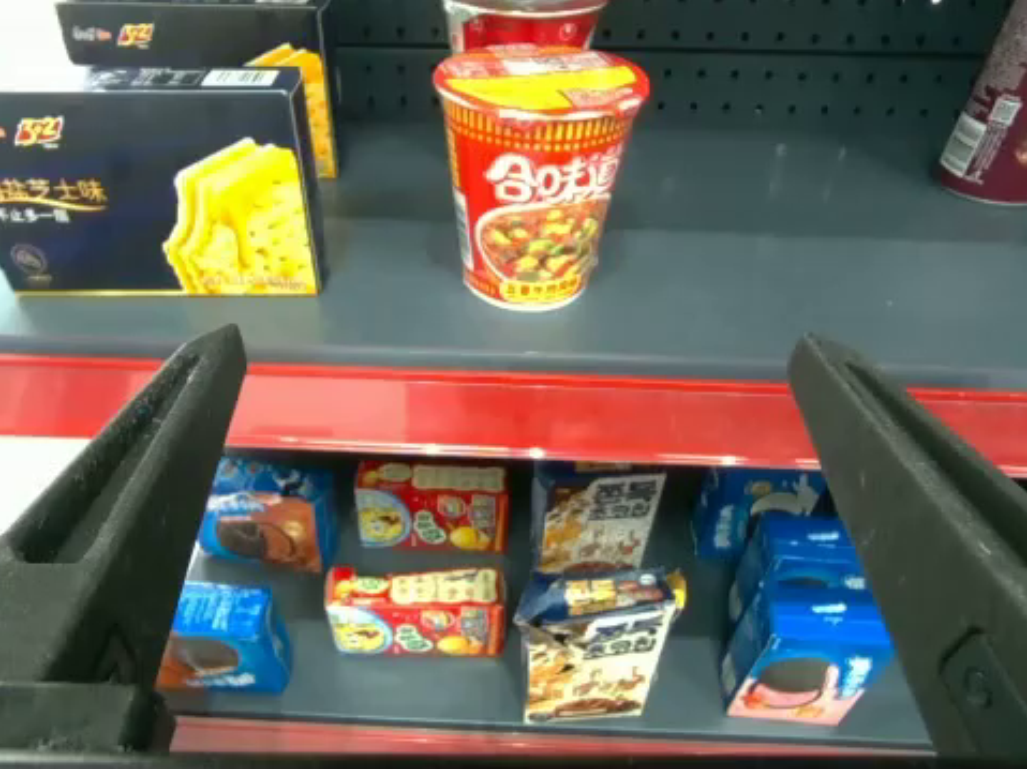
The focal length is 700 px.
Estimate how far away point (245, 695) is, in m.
0.580
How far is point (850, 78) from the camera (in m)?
0.502
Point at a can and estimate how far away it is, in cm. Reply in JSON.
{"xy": [539, 103], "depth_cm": 27.1}
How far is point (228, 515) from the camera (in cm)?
60.3
